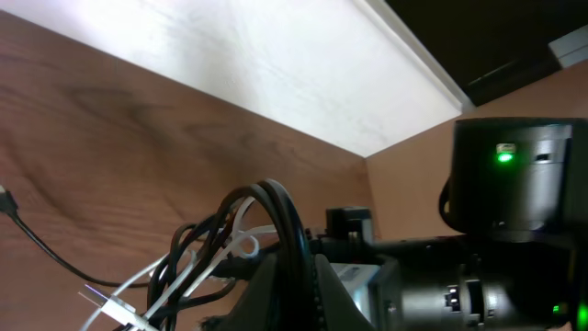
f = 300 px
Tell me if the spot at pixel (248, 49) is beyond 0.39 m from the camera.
Yes

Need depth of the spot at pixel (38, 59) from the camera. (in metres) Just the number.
0.450

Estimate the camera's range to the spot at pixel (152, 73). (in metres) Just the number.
0.584

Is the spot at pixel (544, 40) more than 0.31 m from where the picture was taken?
Yes

